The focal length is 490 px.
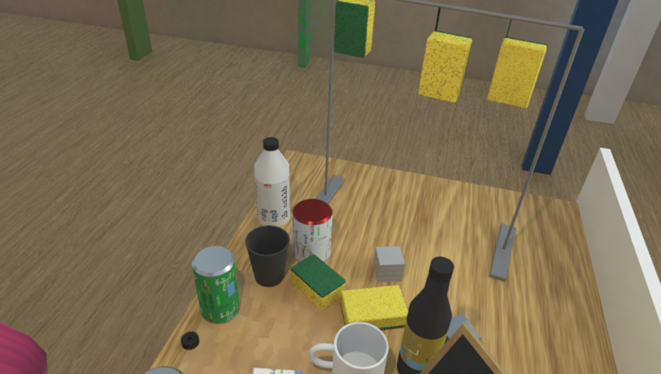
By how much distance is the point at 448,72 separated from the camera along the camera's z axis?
77.7cm

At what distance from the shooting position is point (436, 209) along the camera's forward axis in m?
1.079

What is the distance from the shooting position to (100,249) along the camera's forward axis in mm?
1980

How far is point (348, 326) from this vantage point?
0.728 metres

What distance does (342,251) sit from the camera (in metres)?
0.962

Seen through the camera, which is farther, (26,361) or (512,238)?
(512,238)

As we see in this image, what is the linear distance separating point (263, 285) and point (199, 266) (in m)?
0.162

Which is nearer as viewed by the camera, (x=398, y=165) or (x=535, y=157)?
(x=535, y=157)

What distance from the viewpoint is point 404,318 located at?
2.638 ft

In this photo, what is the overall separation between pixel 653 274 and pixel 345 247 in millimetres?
517

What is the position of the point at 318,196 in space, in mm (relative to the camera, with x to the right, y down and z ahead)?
(-27, 22, 1078)

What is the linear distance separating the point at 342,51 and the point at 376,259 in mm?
378

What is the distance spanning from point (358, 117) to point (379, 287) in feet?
7.204

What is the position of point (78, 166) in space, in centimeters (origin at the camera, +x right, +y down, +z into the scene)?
(-126.1, -10.3, 243.2)

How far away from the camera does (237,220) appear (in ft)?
7.087

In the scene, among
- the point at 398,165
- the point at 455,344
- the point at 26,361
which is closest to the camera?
the point at 26,361

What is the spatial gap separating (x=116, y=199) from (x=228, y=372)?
1.724 metres

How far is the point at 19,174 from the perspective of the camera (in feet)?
7.743

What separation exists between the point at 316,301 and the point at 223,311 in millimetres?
158

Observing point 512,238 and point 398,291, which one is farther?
point 512,238

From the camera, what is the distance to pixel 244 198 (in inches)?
89.96

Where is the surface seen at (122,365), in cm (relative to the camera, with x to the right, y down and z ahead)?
(-67.3, 57.7, 157.4)

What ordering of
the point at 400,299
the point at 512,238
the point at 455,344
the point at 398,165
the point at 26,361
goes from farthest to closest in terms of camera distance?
the point at 398,165, the point at 512,238, the point at 400,299, the point at 455,344, the point at 26,361
